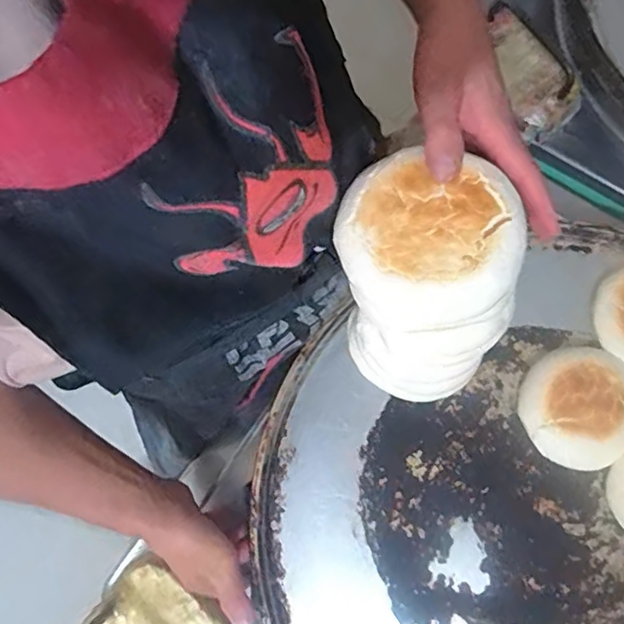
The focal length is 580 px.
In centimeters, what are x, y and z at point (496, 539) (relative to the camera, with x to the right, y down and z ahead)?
(17.6, 21.5, 51.5)

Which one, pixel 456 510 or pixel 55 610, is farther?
pixel 55 610

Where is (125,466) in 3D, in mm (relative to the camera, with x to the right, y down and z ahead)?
(-138, 119, 455)

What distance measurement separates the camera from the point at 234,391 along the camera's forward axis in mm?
484

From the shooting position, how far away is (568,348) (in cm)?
54.3

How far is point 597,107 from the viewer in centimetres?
66.5

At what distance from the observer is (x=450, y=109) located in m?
0.350

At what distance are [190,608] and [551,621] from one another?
0.337 m

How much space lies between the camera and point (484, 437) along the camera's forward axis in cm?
54.6

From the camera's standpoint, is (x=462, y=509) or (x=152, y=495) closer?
(x=152, y=495)

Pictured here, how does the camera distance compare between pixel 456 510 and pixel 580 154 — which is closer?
pixel 456 510

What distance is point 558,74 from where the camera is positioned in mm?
668

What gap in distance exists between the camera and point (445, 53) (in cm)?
36.0

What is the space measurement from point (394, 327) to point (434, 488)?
21.3cm

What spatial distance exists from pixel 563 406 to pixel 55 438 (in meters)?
0.422

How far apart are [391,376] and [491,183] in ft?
0.665

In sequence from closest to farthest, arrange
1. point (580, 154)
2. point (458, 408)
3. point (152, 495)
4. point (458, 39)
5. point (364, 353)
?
point (458, 39)
point (152, 495)
point (364, 353)
point (458, 408)
point (580, 154)

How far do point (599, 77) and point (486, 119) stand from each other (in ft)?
1.229

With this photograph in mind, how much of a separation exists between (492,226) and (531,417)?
24.9cm

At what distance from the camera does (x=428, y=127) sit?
0.350m

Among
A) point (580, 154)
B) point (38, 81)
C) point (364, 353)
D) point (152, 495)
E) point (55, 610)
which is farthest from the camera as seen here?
point (55, 610)

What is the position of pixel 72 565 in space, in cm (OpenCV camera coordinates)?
(-65.7, 71.3, 167.1)

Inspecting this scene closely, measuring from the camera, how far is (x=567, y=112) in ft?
2.130
